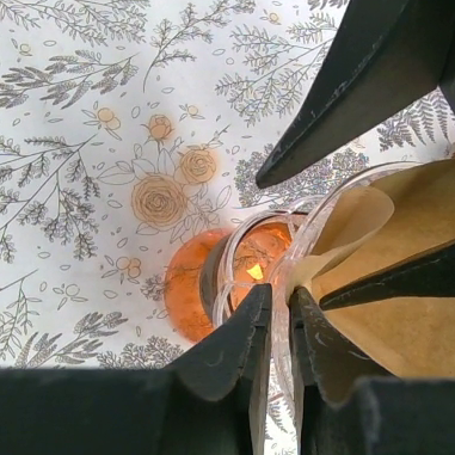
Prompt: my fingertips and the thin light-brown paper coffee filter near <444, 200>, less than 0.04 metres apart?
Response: no

